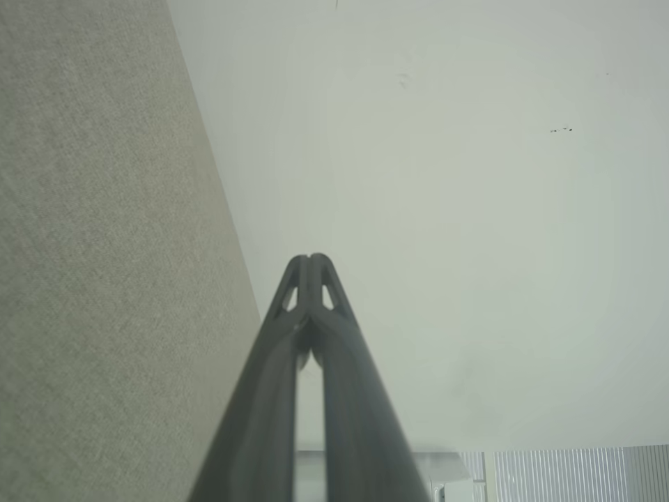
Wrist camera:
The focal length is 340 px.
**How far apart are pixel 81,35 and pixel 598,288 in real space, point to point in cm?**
93.9

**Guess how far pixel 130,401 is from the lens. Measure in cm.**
20.7

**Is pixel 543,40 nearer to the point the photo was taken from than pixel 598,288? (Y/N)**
Y

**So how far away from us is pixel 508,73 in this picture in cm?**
49.9

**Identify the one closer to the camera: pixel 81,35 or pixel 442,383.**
pixel 81,35

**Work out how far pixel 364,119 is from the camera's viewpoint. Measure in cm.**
54.0

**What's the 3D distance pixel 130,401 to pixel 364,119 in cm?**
48.1

